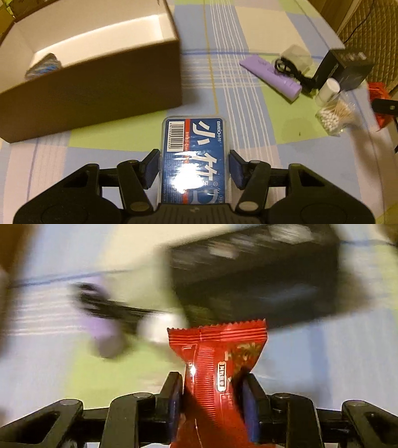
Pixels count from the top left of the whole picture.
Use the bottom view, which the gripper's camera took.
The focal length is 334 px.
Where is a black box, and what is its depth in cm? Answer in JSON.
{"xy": [256, 269], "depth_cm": 21.7}
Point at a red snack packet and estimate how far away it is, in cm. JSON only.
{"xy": [216, 385], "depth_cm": 12.9}
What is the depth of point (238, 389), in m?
0.129
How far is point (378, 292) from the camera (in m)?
0.266
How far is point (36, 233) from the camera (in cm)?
44.5
